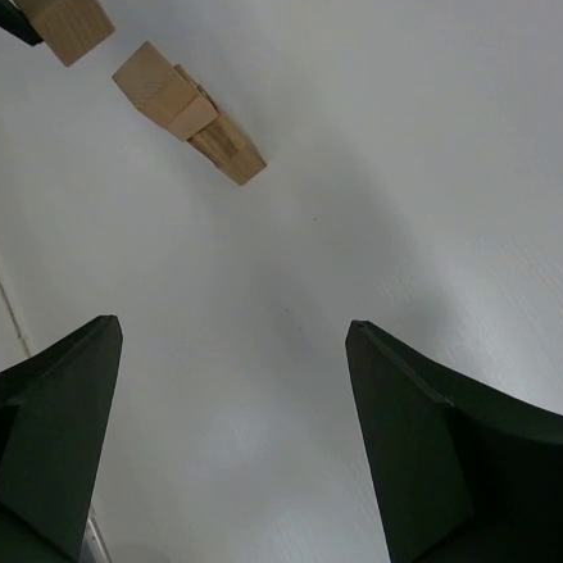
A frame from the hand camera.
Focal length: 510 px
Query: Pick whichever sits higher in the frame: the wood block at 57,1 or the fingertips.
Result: the wood block at 57,1
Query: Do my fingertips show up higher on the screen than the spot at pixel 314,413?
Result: yes
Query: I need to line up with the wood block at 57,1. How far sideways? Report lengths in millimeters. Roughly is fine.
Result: 72 left
